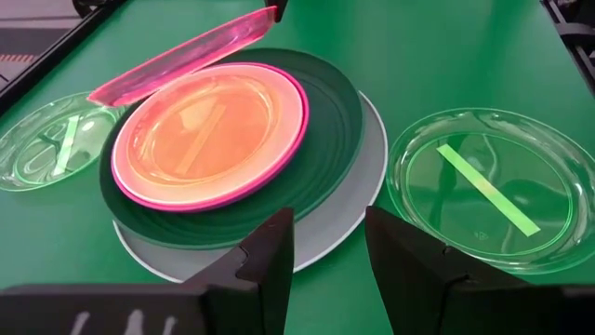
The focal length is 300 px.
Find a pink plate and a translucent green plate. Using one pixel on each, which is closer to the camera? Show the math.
Pink plate: at (211, 135), depth: about 30.4 cm
Translucent green plate: at (490, 176), depth: about 25.0 cm
Comparison: 25.0 < 30.4
Answer: translucent green plate
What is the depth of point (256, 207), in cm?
24.9
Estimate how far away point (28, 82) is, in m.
0.456
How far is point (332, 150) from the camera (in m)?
0.270
